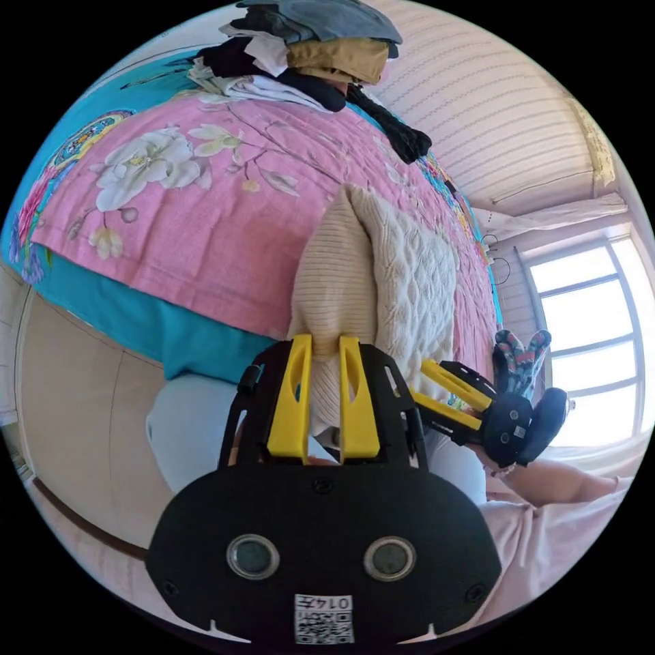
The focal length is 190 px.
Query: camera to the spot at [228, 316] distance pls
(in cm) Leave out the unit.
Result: 18.0
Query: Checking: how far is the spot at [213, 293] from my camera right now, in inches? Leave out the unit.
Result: 6.8
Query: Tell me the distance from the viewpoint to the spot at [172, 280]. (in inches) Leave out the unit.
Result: 5.8
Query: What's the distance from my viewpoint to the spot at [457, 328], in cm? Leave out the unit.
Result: 46.5
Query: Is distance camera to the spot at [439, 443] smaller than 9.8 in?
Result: No
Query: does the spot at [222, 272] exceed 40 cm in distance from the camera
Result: No
